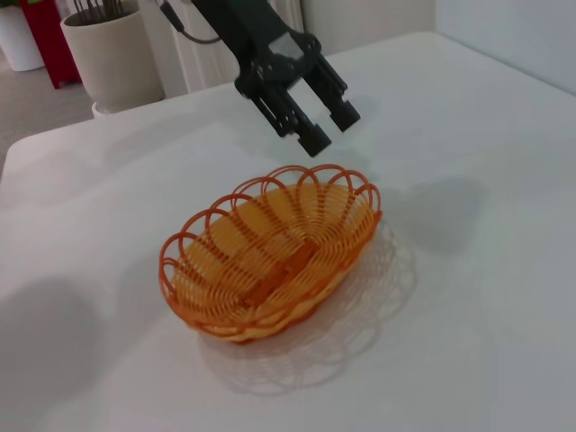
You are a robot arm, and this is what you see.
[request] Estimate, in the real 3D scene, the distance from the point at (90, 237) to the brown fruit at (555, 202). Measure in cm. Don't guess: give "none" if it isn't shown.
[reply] none
[request] Does the photo show a pale plant pot? (yes/no)
[reply] Yes.
